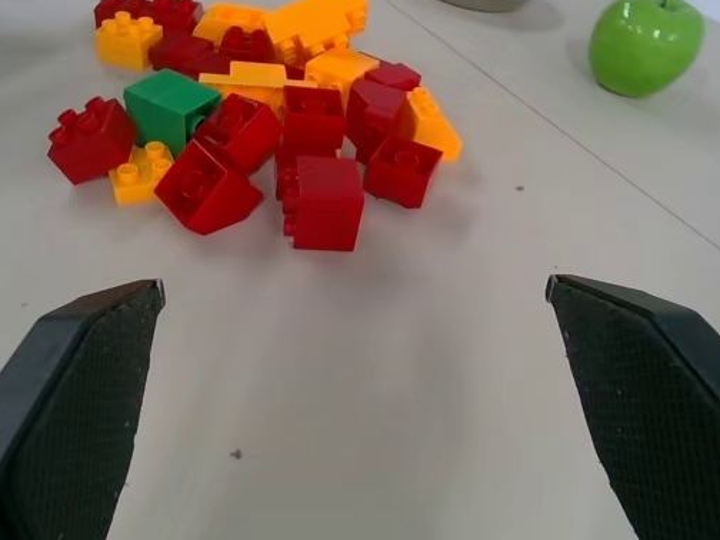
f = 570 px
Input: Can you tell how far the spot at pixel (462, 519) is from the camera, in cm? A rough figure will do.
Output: 18 cm, roughly.
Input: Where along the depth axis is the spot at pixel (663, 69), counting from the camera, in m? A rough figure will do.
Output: About 0.41 m.
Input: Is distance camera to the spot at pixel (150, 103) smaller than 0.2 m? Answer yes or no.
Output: no
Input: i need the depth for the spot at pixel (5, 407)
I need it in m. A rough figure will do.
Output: Somewhere near 0.06 m.
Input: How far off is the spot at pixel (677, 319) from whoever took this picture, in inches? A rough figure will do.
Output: Depth: 3 in.
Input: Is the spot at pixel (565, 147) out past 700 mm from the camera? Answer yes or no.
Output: no
